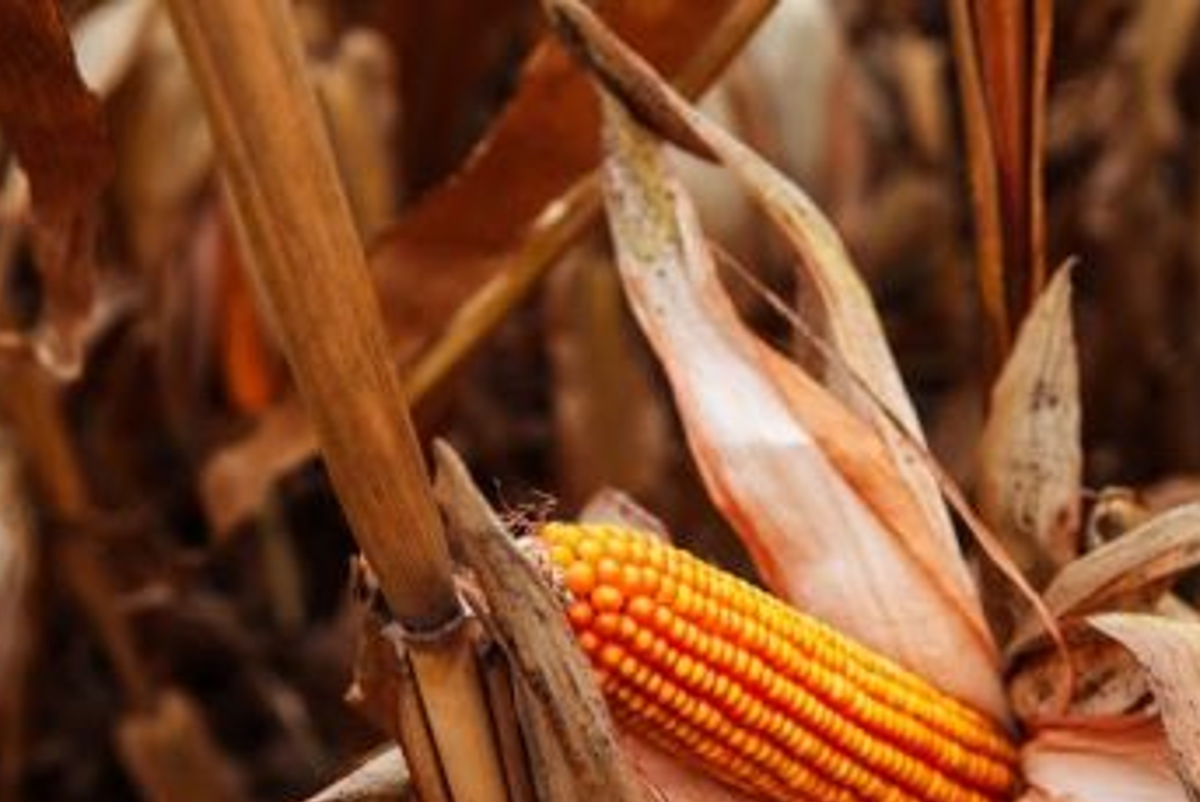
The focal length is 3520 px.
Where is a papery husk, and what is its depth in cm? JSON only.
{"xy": [788, 450], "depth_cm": 109.1}
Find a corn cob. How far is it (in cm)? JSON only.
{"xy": [778, 698], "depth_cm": 99.6}
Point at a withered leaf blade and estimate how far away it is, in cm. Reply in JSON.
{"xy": [610, 789], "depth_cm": 96.8}
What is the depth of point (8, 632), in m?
1.636
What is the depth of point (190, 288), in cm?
162.4
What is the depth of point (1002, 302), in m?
1.115
